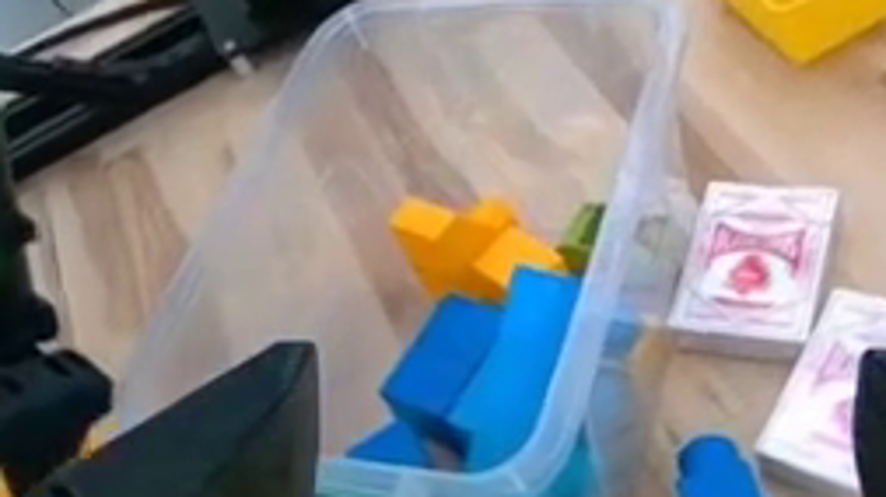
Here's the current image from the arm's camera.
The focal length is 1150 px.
how wide the pink-white card near (758, 257) is?
Answer:
Somewhere near 6.3 centimetres.
What distance is the pink-white card near (758, 257) from the camera at?
Answer:
Its depth is about 55.1 centimetres.
